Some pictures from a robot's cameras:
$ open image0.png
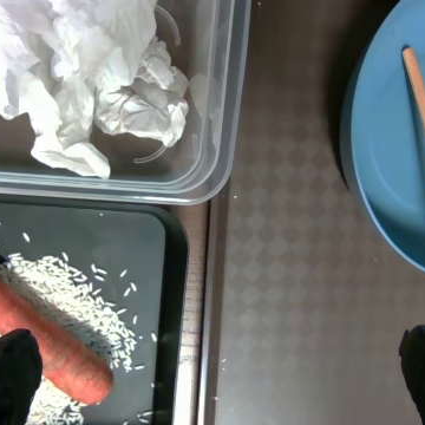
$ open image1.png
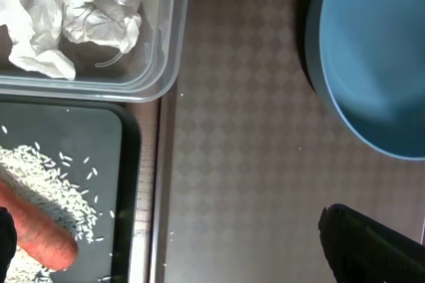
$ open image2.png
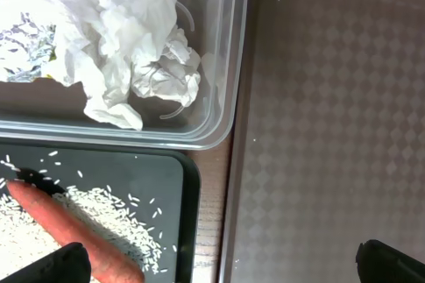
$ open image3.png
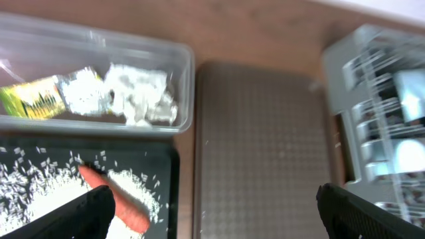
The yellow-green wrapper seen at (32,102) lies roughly 13.7 inches from the fingertips.
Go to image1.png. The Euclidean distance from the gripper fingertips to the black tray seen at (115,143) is 6.4 inches.
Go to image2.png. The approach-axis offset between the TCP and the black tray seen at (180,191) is 5.7 inches.
